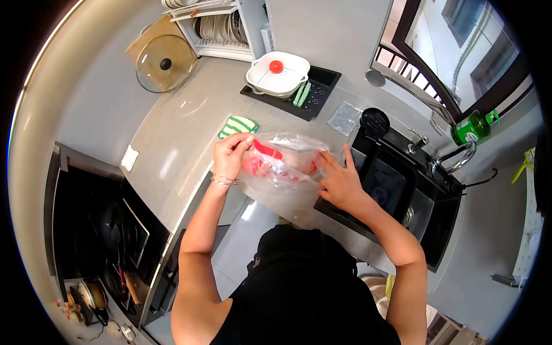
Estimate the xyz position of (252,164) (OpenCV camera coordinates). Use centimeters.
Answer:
(-6.0, -1.9, 41.6)

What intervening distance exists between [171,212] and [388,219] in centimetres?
74.2

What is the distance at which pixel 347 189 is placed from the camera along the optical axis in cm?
34.9

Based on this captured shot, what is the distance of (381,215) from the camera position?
30.4 cm

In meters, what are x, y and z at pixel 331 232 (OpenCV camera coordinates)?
(0.184, 0.203, 0.562)

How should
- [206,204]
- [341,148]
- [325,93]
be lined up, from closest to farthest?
[206,204] < [341,148] < [325,93]

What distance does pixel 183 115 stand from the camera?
726 mm

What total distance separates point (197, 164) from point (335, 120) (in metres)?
0.583

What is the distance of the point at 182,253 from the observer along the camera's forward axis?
1.043 feet

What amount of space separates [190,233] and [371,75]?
773 millimetres

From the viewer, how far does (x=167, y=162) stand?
2.250 ft

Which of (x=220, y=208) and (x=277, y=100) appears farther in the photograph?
(x=277, y=100)

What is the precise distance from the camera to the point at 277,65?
66.2 centimetres

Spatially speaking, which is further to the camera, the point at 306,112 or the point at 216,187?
the point at 306,112

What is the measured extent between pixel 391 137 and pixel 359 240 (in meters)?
0.430

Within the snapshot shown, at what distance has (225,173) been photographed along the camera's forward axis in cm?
33.4

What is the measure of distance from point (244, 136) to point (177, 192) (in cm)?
48.4

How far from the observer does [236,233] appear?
138.8cm

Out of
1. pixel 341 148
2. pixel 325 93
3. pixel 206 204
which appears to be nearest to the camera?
pixel 206 204

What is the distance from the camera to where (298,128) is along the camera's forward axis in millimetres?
656

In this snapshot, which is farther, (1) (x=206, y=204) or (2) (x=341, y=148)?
(2) (x=341, y=148)

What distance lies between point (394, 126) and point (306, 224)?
53.7 centimetres

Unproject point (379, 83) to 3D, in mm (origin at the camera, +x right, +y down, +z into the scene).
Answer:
(390, -343, 540)
